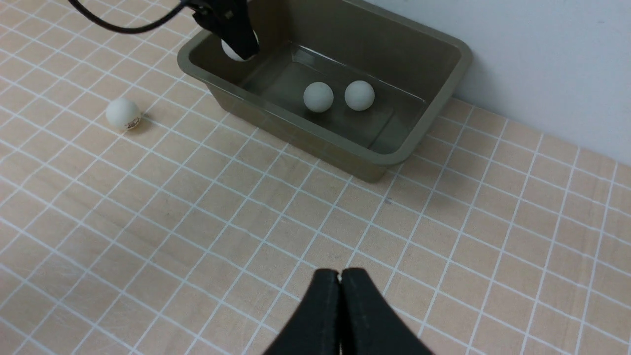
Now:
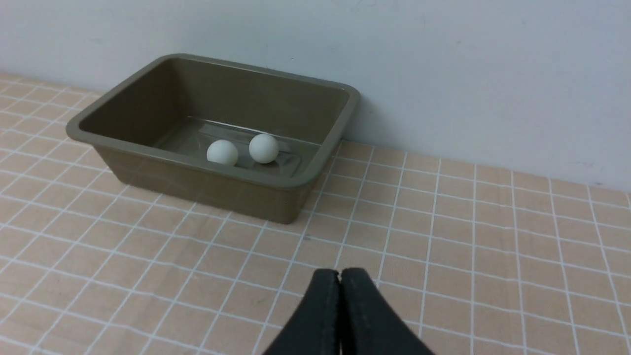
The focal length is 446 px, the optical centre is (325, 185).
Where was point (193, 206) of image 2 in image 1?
[285, 146]
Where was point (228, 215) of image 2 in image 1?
[317, 162]
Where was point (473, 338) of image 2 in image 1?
[527, 336]
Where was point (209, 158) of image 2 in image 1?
[305, 101]
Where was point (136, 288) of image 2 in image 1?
[232, 221]
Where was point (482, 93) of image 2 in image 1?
[611, 80]
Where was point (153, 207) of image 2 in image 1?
[250, 141]
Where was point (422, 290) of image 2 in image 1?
[490, 278]
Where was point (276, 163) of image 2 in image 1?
[369, 111]
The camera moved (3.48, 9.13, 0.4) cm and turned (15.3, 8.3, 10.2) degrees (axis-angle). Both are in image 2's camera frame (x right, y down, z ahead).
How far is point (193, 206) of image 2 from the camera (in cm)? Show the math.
In image 1: (285, 146)
Lens distortion: small
With the camera's turn undone = (285, 146) rotated by (-15.3, -8.3, -10.2) degrees = (222, 280)
Shift in y = 280 − 206 = 74 px
Pixels from centre = 280 − 185 = 95 px
Depth = (focal length × move down − pixels from centre × move ahead) / shift = (446 × 9.13 − 95 × 0.4) / 74 = (4071.98 − 38) / 74 = 4033.98 / 74 = 54.5 cm
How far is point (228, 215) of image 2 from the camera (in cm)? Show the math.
In image 1: (317, 162)
Lens distortion: small
With the camera's turn undone = (317, 162) rotated by (-15.3, -8.3, -10.2) degrees = (258, 291)
Shift in y = 291 − 215 = 76 px
Pixels from centre = 291 − 185 = 106 px
Depth = (focal length × move down − pixels from centre × move ahead) / shift = (446 × 9.13 − 106 × 0.4) / 76 = (4071.98 − 42.4) / 76 = 4029.58 / 76 = 53.0 cm
